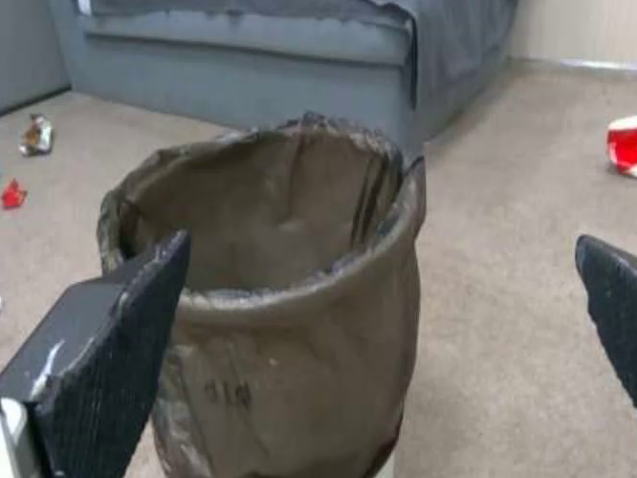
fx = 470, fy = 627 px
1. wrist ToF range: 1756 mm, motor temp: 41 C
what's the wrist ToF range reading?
The wrist ToF range reads 1756 mm.
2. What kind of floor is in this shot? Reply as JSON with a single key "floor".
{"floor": "beige carpet"}
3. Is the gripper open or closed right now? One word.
Open
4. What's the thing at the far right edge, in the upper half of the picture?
It's a red and white object lying on the floor, only partly in frame.
5. I need the actual distance from the trash can at column 283, row 339 to the point at column 263, row 6, not the on-screen one.
around 36.1 in
